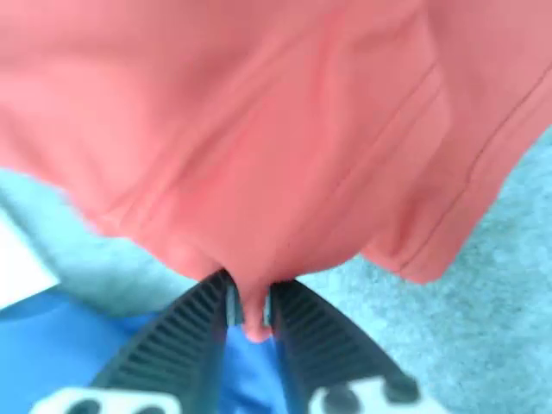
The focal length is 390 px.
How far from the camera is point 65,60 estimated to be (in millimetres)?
164

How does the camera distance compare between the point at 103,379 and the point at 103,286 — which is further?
the point at 103,286

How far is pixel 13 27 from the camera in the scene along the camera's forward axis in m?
0.162

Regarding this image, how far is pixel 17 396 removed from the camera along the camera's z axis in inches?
6.84

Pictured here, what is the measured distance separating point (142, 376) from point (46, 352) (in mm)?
128

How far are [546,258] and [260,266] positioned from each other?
15.3 centimetres

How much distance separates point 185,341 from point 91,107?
0.393ft

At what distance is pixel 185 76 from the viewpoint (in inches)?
6.25

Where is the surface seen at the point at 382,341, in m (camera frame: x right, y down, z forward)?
(0.059, 0.073, 0.215)

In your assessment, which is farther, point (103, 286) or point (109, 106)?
point (103, 286)

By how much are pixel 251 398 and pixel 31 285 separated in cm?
12.7

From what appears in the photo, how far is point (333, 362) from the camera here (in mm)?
87

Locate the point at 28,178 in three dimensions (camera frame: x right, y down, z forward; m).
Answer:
(-0.121, -0.015, 0.193)

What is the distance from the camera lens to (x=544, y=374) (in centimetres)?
21.5

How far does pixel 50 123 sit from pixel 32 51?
0.030 metres

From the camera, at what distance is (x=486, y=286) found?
0.660 ft

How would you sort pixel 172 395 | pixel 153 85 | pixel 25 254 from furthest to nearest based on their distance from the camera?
pixel 25 254, pixel 153 85, pixel 172 395

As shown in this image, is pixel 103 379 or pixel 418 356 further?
pixel 418 356

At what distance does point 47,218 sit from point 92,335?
0.065 m

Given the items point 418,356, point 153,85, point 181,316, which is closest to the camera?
point 181,316

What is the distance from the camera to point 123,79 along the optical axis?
0.161 m

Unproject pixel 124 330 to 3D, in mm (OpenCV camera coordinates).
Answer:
(-77, 63, 201)

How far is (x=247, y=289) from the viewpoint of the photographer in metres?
0.131
